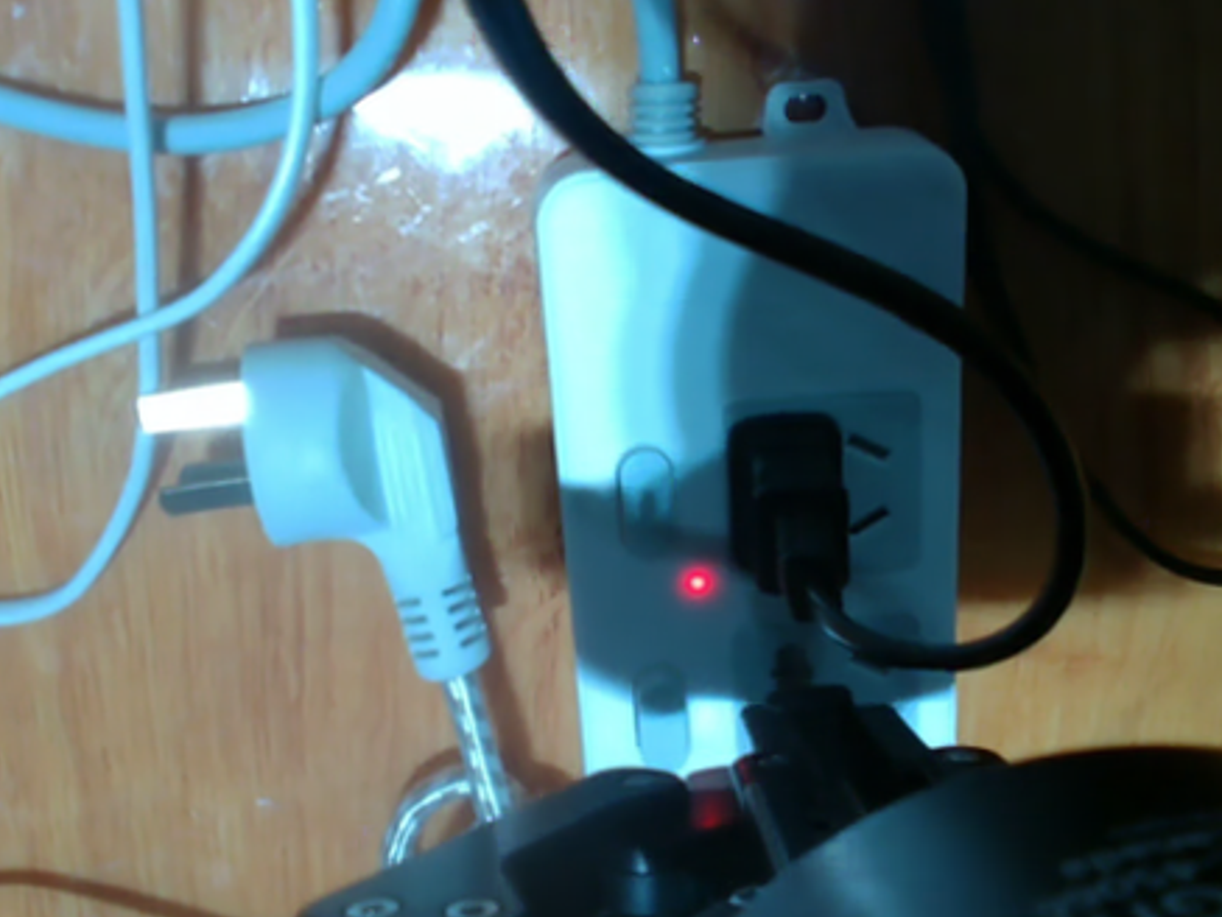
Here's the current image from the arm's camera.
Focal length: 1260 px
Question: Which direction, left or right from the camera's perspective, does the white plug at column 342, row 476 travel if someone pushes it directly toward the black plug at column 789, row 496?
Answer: Right

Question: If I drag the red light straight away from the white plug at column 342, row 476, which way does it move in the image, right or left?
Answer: Right

